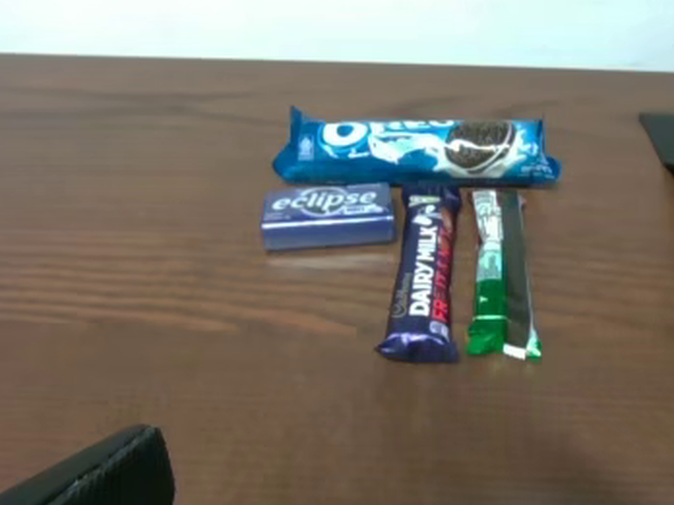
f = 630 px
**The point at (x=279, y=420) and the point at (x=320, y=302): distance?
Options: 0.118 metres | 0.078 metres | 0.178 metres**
0.078 metres

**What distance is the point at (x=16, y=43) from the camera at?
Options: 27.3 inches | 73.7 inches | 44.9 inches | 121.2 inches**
27.3 inches

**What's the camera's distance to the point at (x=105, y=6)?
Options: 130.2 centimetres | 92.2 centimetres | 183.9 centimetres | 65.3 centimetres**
65.3 centimetres

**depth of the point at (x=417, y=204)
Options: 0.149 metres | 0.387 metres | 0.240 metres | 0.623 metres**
0.387 metres

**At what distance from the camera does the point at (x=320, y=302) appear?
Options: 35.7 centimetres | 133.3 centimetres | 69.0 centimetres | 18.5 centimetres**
35.7 centimetres

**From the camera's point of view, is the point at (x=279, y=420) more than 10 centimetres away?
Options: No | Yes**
Yes

